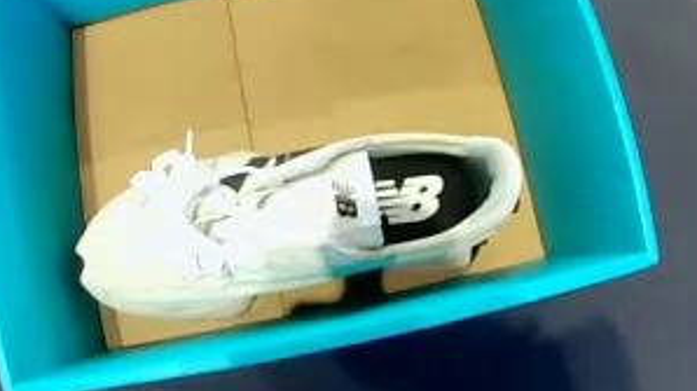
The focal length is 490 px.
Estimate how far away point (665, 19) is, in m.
0.401
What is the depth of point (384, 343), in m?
0.369
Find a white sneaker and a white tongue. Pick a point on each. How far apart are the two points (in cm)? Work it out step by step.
White sneaker: pixel (206, 235), depth ≈ 27.6 cm
White tongue: pixel (316, 209), depth ≈ 26.2 cm
Difference in the image plane ≈ 6.6 cm
Depth difference = 27.6 - 26.2 = 1.4 cm
Straight-line distance = sqrt(difference in the image plane^2 + depth difference^2) = sqrt(6.6^2 + 1.4^2) = 6.7 cm
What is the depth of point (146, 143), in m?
0.356
